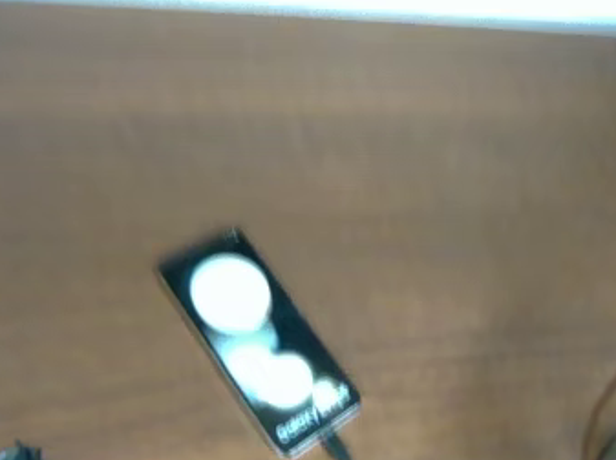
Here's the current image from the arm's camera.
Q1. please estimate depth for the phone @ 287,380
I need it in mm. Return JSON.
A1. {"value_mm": 410}

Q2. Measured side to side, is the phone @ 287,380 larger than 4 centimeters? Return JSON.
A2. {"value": true}

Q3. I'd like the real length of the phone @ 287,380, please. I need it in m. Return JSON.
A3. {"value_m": 0.166}

